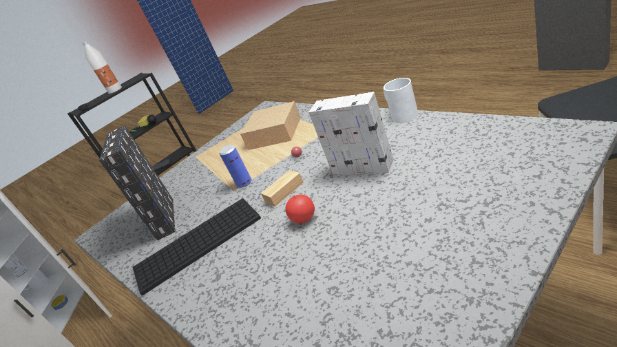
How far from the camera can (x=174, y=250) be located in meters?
1.160

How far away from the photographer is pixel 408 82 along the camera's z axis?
131.6 cm

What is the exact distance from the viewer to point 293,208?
105.1 cm

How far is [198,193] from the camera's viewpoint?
1415mm

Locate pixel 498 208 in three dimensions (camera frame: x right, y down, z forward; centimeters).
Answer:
(40.2, 7.4, 89.8)

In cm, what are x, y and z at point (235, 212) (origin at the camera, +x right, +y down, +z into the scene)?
(-20.8, 11.1, 121.5)

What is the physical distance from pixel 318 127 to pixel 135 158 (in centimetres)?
54.4

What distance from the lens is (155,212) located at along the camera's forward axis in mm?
1223

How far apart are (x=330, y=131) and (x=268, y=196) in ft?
0.822

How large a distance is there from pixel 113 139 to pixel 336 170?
642 mm

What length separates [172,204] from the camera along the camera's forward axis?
4.604 ft

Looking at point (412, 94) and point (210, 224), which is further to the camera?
point (412, 94)

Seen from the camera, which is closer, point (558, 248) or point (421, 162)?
point (558, 248)

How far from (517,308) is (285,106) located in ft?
3.580

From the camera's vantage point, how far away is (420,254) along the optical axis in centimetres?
86.9

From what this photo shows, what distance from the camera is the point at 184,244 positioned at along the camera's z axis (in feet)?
3.823

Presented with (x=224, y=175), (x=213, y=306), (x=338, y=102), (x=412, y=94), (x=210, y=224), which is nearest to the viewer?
(x=213, y=306)
